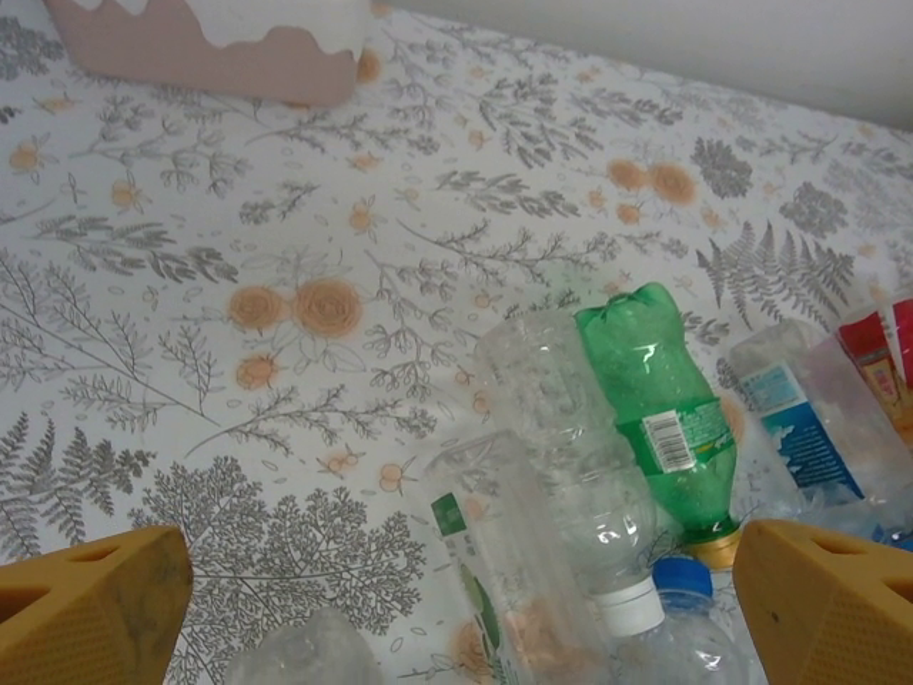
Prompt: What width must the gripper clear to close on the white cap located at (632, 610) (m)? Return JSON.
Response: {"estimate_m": 0.021}

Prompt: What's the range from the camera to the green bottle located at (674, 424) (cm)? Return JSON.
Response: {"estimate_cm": 29.6}

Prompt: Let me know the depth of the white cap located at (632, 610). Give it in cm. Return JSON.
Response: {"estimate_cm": 26.5}

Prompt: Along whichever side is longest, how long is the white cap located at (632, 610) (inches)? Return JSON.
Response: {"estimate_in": 1.2}

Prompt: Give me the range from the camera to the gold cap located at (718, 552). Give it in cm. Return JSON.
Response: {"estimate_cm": 30.6}

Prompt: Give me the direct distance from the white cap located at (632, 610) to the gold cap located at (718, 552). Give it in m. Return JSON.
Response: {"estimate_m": 0.074}

